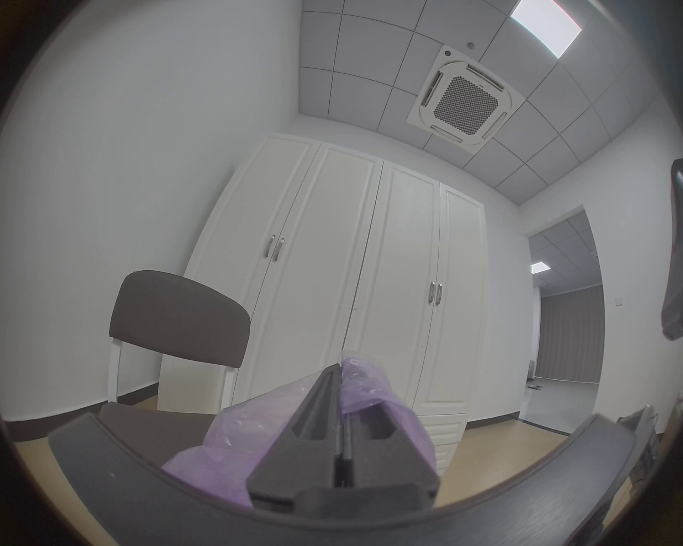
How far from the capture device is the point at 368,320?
783mm

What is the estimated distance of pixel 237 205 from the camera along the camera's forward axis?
0.81 meters

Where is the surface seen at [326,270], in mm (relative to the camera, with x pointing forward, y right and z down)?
(804, -65, -14)

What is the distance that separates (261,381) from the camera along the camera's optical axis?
659 millimetres

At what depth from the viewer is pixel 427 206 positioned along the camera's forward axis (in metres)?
0.97

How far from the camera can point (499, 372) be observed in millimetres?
1387

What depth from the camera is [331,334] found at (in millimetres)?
747

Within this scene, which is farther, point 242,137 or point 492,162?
point 492,162

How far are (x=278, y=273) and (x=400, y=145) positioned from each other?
208.3 centimetres

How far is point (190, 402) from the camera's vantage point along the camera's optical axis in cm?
57.4

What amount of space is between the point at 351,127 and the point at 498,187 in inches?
83.30

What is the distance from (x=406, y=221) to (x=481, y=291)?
0.60 metres

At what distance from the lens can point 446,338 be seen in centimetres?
81.6

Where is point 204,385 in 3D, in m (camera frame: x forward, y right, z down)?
(0.608, -0.597, 0.488)

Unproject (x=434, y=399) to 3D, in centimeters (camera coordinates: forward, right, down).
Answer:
(73.9, 45.9, 61.7)

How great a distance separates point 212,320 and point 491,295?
7.156 ft

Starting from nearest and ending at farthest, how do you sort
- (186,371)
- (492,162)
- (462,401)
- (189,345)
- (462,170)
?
(189,345) → (186,371) → (462,401) → (492,162) → (462,170)

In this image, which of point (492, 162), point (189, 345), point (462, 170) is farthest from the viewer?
point (462, 170)

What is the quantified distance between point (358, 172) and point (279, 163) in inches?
17.52

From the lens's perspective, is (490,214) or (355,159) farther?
(490,214)

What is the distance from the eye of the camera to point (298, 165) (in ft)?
2.99

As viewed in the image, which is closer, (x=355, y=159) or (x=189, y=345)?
(x=189, y=345)

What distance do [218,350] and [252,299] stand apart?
1.017 feet
